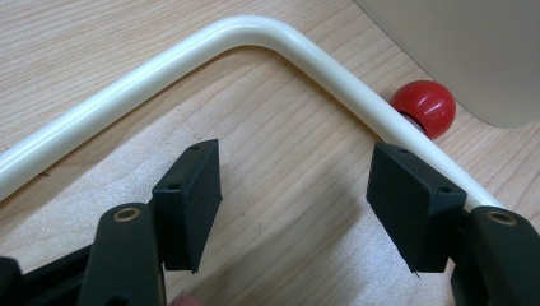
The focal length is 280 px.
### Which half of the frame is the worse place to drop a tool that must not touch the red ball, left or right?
Right

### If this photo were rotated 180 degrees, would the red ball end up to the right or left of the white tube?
Left

